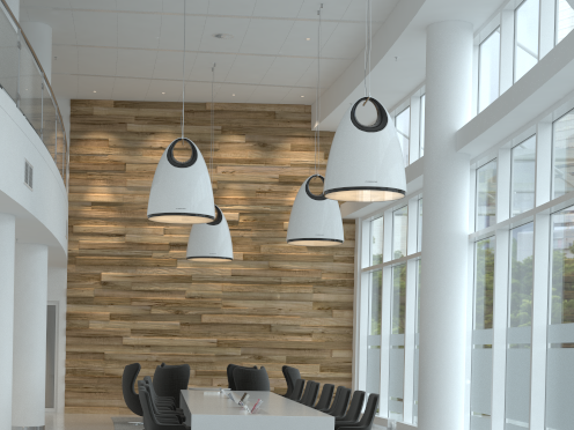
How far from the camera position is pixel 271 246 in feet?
72.6

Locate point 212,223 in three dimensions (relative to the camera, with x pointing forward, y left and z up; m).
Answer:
(18.89, 1.37, -0.16)

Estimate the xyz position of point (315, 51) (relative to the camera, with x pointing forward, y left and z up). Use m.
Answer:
(18.69, -0.48, 2.83)

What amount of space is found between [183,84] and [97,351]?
5824 millimetres

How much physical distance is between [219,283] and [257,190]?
2161 millimetres

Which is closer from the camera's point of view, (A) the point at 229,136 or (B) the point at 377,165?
(B) the point at 377,165

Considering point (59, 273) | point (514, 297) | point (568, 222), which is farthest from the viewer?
point (59, 273)

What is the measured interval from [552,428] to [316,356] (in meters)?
10.2

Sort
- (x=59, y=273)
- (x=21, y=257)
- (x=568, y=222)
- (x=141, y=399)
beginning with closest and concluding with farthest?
(x=141, y=399)
(x=568, y=222)
(x=21, y=257)
(x=59, y=273)

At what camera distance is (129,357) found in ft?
70.6

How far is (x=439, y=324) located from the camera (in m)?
14.7

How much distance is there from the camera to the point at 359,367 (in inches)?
852

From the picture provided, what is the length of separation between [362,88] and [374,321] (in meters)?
5.03

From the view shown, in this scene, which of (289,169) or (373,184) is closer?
(373,184)

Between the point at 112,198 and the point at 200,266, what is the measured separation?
2.37 metres

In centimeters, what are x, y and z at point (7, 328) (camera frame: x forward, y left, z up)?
(1281, 355, -143)

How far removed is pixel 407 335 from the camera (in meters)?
18.7

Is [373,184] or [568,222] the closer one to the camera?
[373,184]

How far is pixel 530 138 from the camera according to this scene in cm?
1354

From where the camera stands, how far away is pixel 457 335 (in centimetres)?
1470

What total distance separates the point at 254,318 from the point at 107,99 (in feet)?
18.4

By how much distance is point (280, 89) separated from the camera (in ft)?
69.9

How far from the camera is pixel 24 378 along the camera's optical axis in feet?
53.4
